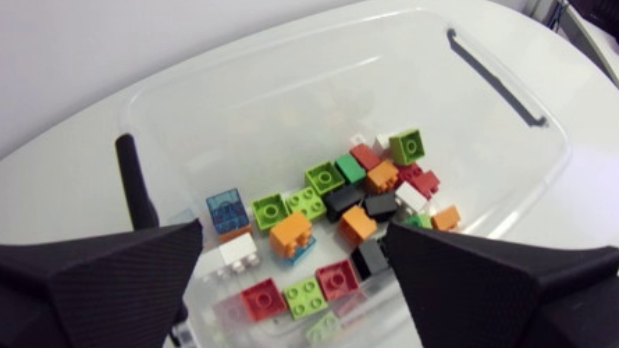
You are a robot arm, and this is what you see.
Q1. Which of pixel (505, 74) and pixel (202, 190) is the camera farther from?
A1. pixel (202, 190)

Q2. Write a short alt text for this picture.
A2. Colourful toy building blocks in a clear plastic tub, seen between two black gripper fingers.

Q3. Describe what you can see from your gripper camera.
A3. A clear plastic container with dark handles sits on a white surface, holding a scattering of toy building blocks in colours such as lime green, orange, red, black, white and blue. My two dark gripper fingers reach in from the lower left and lower right of the view.

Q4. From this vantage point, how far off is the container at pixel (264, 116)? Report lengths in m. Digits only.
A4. 0.248

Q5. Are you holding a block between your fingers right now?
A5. No, nothing is gripped.

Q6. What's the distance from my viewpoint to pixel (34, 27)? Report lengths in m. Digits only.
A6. 0.254

